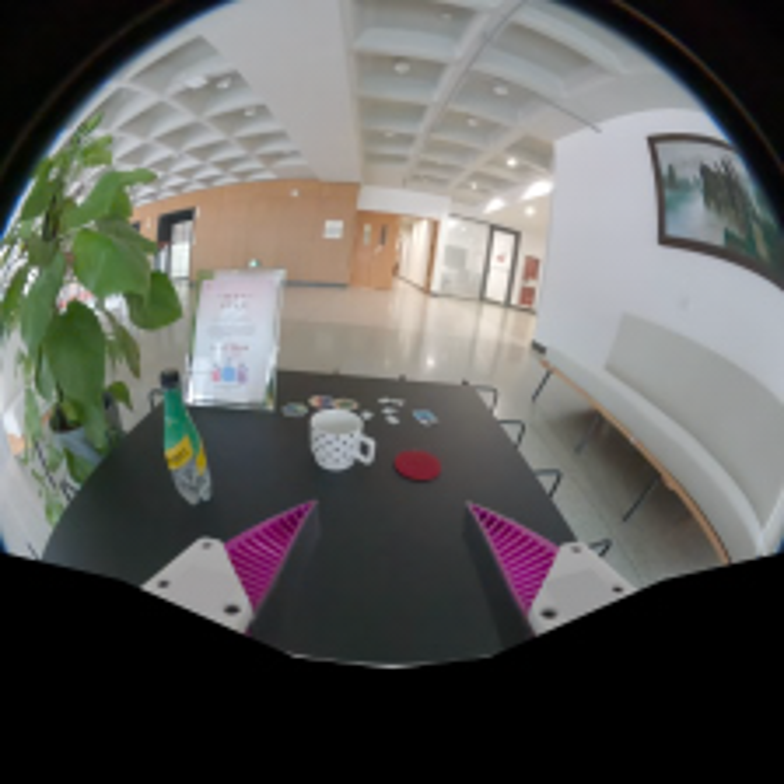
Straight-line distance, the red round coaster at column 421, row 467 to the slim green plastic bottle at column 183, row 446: 0.41m.
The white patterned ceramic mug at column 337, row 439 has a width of 0.10m.
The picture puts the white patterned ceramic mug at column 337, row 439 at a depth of 0.49m.
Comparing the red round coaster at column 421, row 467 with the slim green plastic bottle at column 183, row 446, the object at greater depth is the red round coaster.
